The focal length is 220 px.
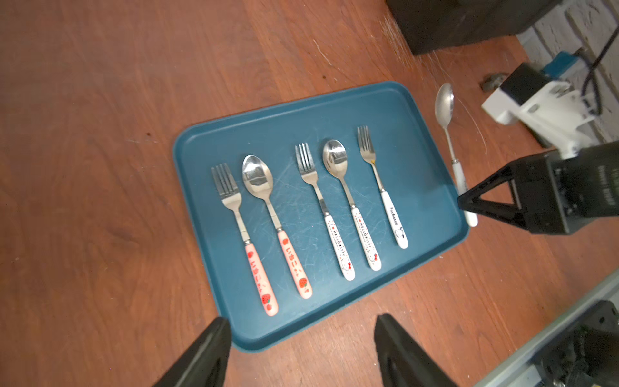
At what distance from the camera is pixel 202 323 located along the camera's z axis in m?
0.243

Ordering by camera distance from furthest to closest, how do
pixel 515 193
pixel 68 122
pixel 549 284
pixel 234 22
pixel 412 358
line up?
pixel 549 284 > pixel 234 22 > pixel 68 122 > pixel 515 193 > pixel 412 358

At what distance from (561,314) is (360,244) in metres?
0.371

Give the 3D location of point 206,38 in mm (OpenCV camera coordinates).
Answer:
(-149, -223, 324)

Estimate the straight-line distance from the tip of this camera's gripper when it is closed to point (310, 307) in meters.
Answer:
0.190

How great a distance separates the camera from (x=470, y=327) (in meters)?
0.316

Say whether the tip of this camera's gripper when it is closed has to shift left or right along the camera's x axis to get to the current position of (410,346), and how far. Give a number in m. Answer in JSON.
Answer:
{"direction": "right", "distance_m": 0.035}

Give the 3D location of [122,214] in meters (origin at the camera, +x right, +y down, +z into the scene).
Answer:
(-0.211, 0.018, 0.251)

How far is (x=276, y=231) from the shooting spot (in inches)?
10.94

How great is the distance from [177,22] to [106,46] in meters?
0.099

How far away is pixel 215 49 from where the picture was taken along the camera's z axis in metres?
0.324

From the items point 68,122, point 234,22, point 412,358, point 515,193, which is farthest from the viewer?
point 234,22

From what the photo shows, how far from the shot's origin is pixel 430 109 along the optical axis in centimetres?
38.9

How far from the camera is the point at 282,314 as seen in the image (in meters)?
0.260

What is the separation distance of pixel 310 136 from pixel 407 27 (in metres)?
0.292

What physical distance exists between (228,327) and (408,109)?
0.403 metres

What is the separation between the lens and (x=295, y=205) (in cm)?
29.3

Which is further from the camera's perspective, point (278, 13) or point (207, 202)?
point (278, 13)

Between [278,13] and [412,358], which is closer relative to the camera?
[412,358]

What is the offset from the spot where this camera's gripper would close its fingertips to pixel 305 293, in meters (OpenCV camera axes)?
(0.000, 0.059, 0.169)

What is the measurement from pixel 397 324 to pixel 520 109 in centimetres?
27.6

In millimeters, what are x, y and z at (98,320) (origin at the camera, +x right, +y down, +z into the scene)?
(-216, 120, 225)

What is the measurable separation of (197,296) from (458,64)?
58.8cm

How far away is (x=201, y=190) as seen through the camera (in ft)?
0.889

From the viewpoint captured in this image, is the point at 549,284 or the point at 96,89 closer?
the point at 96,89

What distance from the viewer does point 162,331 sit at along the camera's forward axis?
0.234 m

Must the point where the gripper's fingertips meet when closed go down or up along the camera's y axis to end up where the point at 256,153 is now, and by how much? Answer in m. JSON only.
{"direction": "up", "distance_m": 0.107}
